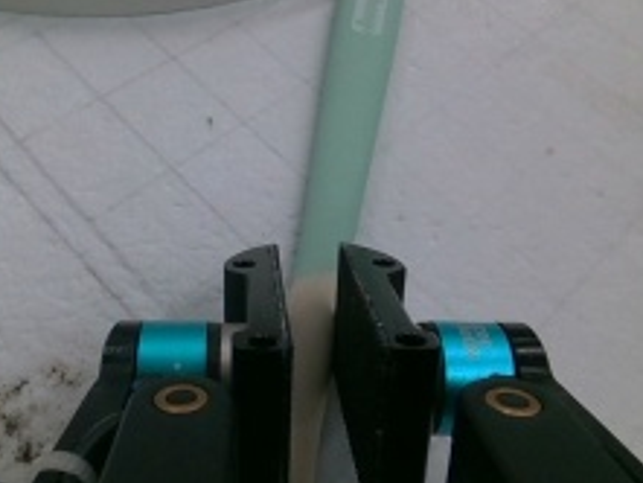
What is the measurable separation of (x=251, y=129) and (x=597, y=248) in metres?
0.076

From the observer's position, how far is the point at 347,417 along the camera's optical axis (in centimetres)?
8.8

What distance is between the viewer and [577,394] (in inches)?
4.66

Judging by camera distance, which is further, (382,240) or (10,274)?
(382,240)

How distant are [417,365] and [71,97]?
0.317ft

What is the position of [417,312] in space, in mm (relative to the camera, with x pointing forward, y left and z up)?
(120, -17, -13)

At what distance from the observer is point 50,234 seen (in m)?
0.113

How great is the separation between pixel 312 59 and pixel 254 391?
0.323ft

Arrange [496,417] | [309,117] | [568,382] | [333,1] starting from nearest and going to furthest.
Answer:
[496,417]
[568,382]
[309,117]
[333,1]

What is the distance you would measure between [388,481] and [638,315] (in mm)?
77

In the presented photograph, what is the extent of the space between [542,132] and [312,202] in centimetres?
6.2

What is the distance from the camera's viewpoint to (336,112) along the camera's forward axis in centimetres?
13.7

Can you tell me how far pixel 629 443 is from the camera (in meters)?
0.116

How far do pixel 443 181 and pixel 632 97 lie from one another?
0.199 ft

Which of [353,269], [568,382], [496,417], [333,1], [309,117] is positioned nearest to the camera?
[496,417]

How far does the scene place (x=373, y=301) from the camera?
3.25 inches

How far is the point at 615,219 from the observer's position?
0.143 m

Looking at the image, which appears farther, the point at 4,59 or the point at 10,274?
the point at 4,59

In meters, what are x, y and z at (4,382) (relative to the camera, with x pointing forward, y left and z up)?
(0.097, 0.052, -0.023)

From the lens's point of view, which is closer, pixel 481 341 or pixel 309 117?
pixel 481 341

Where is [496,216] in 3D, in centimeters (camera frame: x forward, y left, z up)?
(13.7, -3.6, 0.5)

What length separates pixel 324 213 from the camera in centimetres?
11.4

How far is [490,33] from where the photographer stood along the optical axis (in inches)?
6.60
